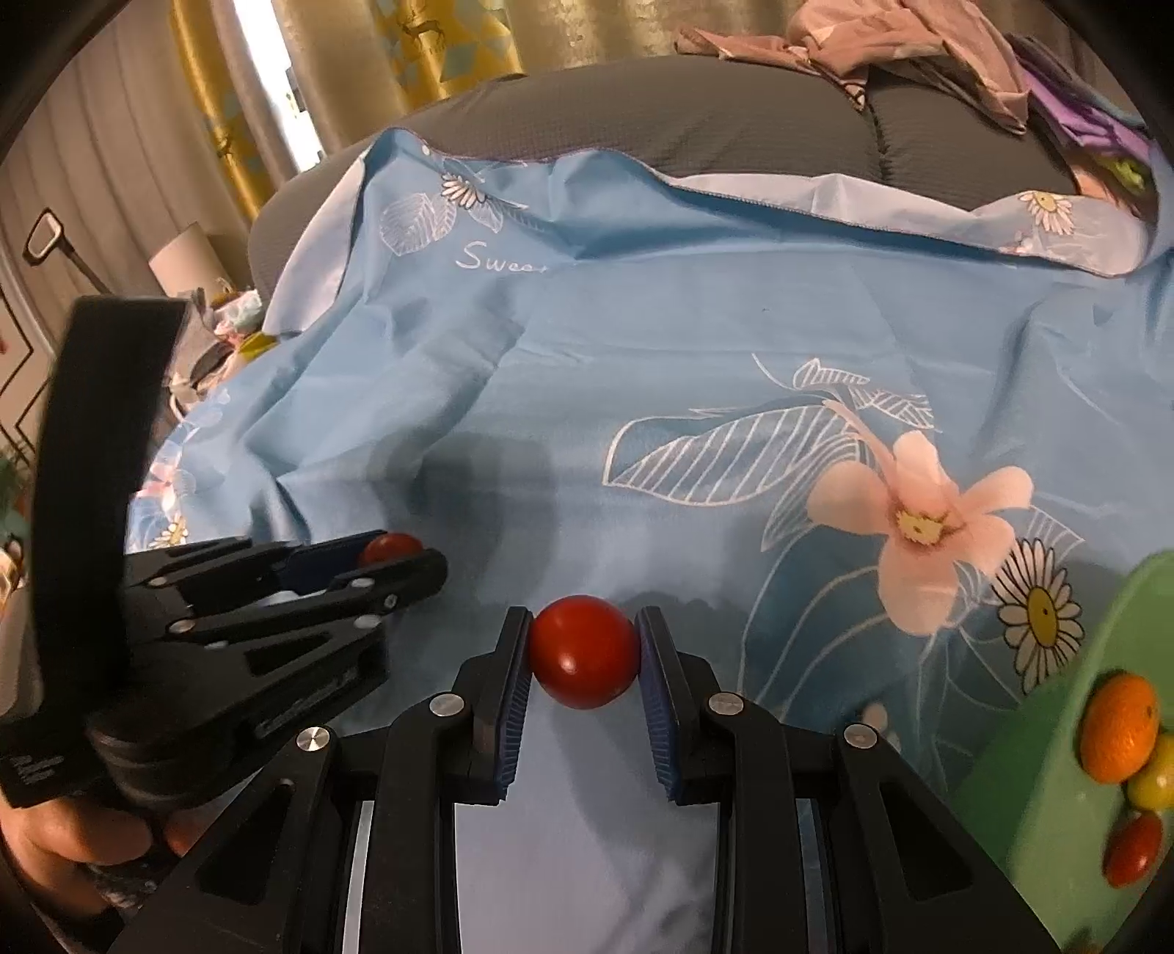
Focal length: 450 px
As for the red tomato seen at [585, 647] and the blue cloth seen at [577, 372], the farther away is the blue cloth.
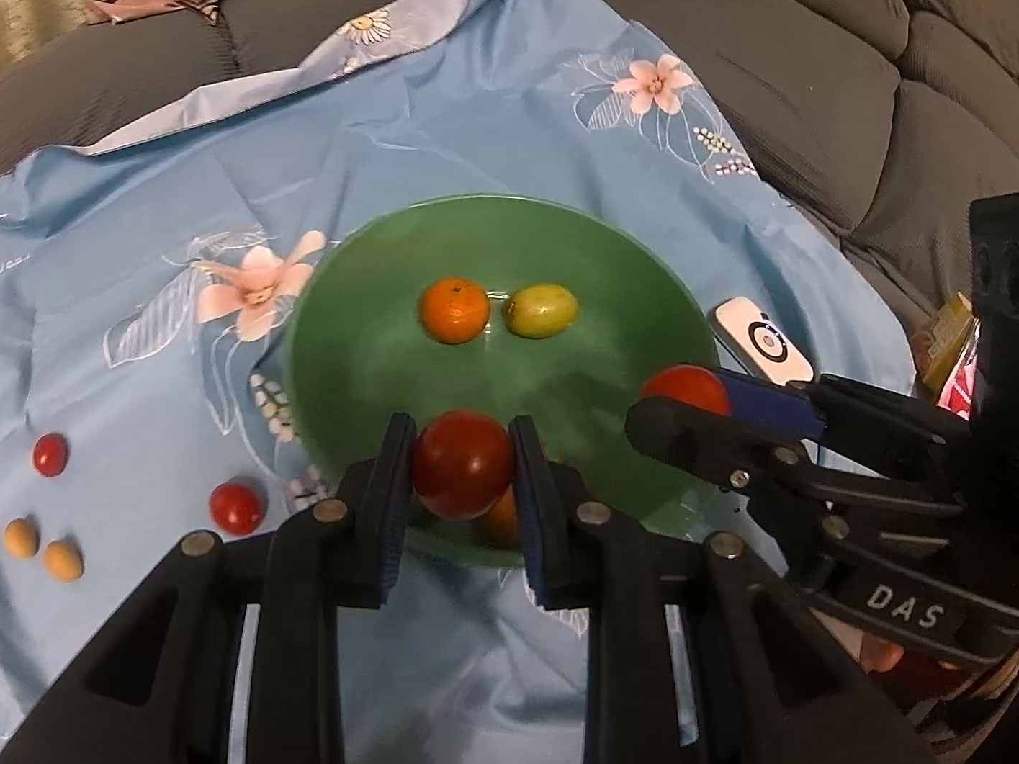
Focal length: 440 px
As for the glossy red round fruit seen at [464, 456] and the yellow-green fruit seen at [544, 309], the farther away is the yellow-green fruit.
